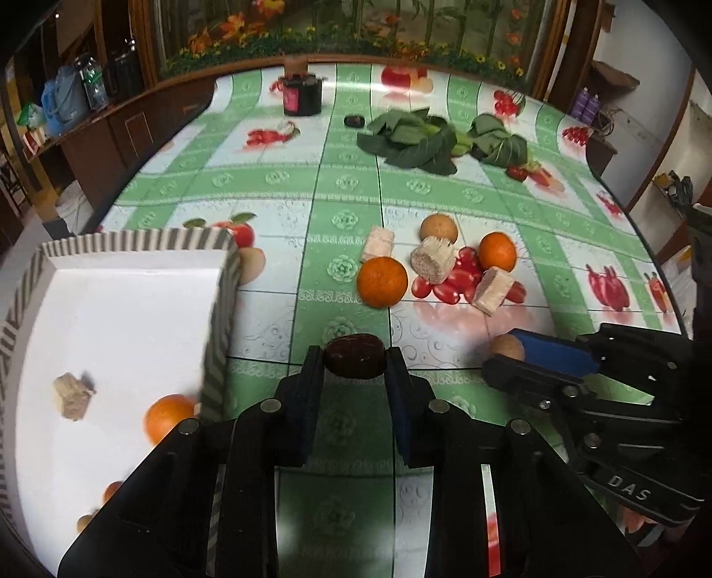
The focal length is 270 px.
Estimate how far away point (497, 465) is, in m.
0.06
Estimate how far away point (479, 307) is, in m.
0.17
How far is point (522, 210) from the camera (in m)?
0.25
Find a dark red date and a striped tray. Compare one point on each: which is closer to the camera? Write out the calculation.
Dark red date: pixel (355, 356), depth ≈ 11.2 cm
Striped tray: pixel (223, 285), depth ≈ 13.5 cm
Depths: 11.2 < 13.5
Answer: dark red date
